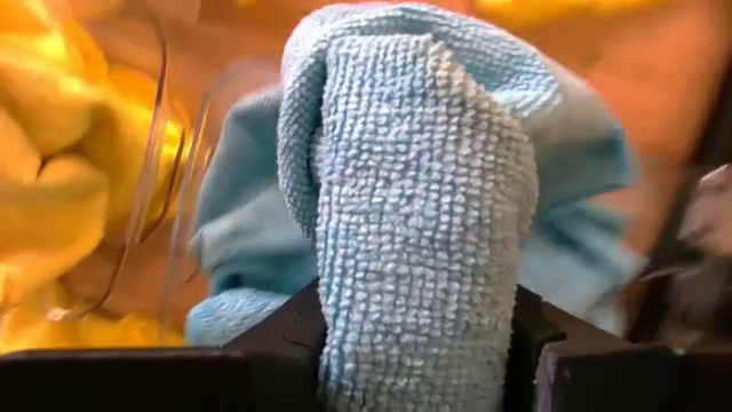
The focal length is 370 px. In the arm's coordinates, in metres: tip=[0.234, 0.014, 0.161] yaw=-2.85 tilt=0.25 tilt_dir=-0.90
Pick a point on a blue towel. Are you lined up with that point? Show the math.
Blue towel: pixel (432, 120)
Spot straight below the gripper: (408, 270)
Gap right in the image ≈ 0.005 m
Gap up in the image ≈ 0.039 m
Image right, in the arm's axes = (cos(yaw), sin(yaw)) = (cos(-2.85), sin(-2.85)) = (-0.958, -0.287)
Image up, in the arm's axes = (-sin(yaw), cos(yaw)) = (0.287, -0.958)
Move = gap right × image right + gap up × image up = 0.005 × (-0.958, -0.287) + 0.039 × (0.287, -0.958) = (0.006, -0.039) m
New position = tip + move = (0.234, 0.014) + (0.006, -0.039) = (0.240, -0.025) m
Distance to move = √(0.006² + (-0.039)²) = 0.039 m
Lined up (within 0.02 m)? 0.039 ≥ 0.02, so no
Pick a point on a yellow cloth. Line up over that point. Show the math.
Yellow cloth: pixel (31, 332)
Spot straight below the gripper: (408, 270)
Gap right in the image ≈ -0.297 m
Gap up in the image ≈ -0.104 m
Image right, in the arm's axes = (cos(yaw), sin(yaw)) = (cos(-2.85), sin(-2.85)) = (-0.958, -0.287)
Image up, in the arm's axes = (-sin(yaw), cos(yaw)) = (0.287, -0.958)
Move = gap right × image right + gap up × image up = -0.297 × (-0.958, -0.287) + (-0.104) × (0.287, -0.958) = (0.255, 0.185) m
New position = tip + move = (0.234, 0.014) + (0.255, 0.185) = (0.489, 0.199) m
Distance to move = √(0.255² + 0.185²) = 0.315 m
Lined up to begin with (within 0.02 m)? 0.315 ≥ 0.02, so no
